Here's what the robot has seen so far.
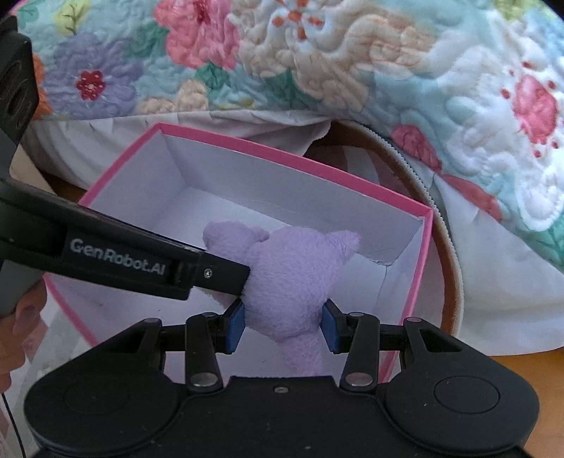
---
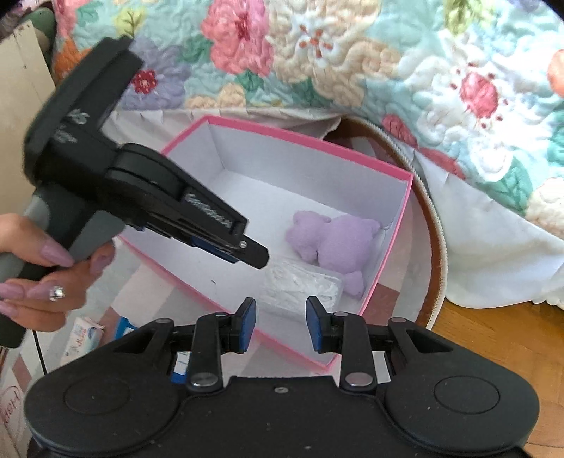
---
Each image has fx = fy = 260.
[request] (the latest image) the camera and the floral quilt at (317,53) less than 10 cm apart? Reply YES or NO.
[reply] NO
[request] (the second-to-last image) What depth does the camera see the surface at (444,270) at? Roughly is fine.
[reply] 19 cm
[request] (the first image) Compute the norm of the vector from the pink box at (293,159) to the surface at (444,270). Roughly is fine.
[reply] 16 cm
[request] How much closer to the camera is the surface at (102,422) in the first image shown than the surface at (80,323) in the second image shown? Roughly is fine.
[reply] 23 cm
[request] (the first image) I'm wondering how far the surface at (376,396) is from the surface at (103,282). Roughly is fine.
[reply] 8 cm
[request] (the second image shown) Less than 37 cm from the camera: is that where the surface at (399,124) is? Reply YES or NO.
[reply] YES
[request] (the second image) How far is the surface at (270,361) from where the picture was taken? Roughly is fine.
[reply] 26 cm
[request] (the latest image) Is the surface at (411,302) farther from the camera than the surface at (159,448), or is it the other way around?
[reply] the surface at (411,302)
